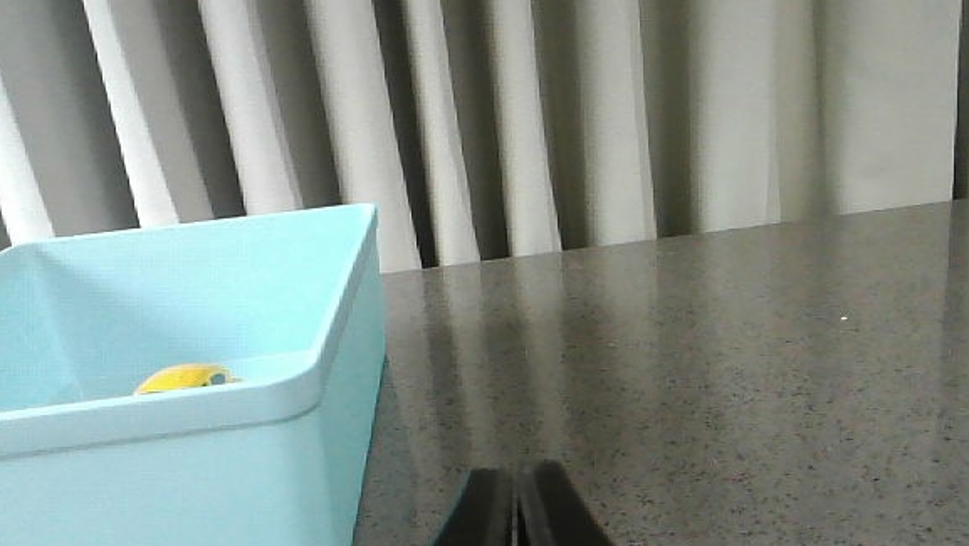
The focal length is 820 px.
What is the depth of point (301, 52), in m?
0.750
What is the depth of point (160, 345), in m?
0.577
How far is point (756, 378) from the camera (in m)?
0.472
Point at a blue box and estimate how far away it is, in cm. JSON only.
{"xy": [188, 513], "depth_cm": 27.9}
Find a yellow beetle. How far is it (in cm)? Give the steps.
Location: (188, 375)
Endpoints: (144, 381), (227, 371)
Apparent span = sqrt((227 - 144)^2 + (381 - 371)^2) = 84 px
Physical span: about 4.7 cm
Distance from the camera = focal length * physical span / apparent span = 820 * 4.7 / 84 = 45.9 cm
